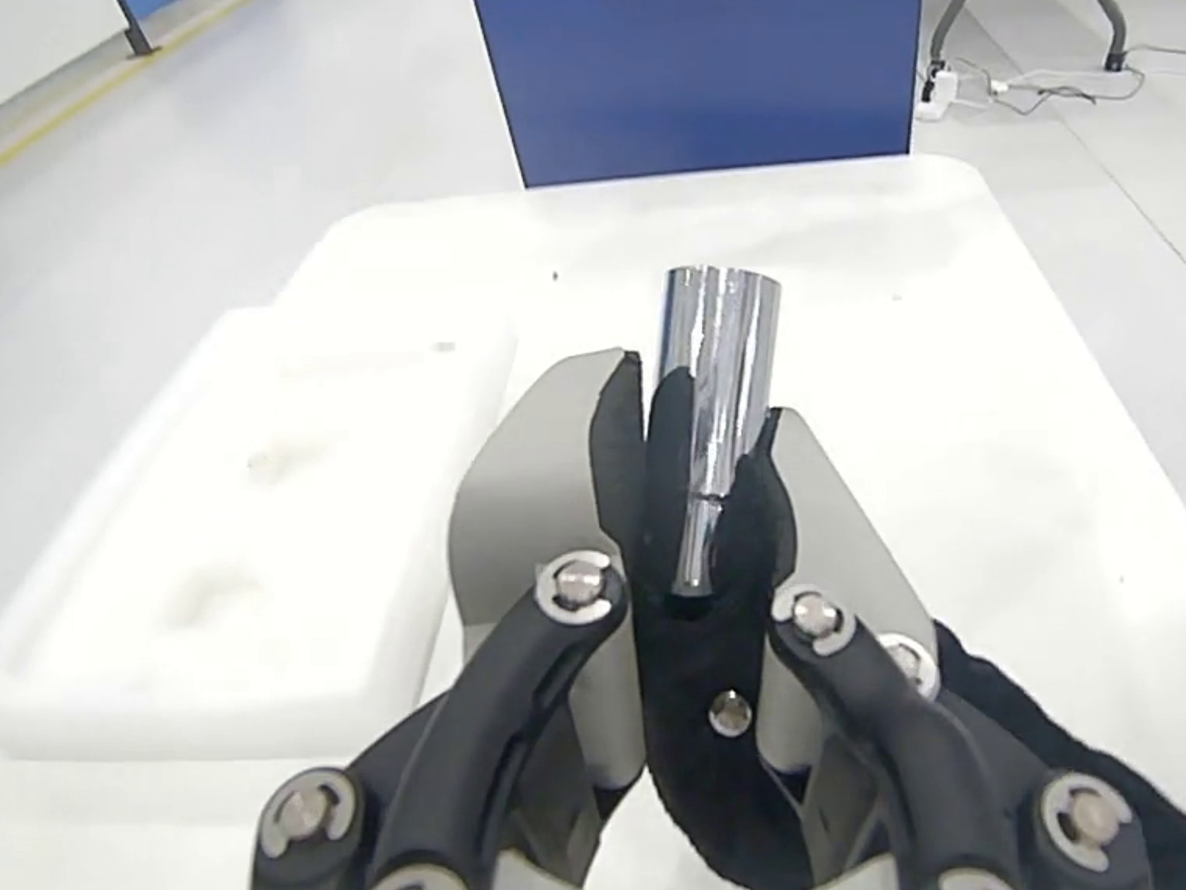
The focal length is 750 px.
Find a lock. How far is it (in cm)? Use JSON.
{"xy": [720, 370], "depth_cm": 12.2}
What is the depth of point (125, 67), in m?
3.410
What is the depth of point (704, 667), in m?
0.108
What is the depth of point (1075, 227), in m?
1.690
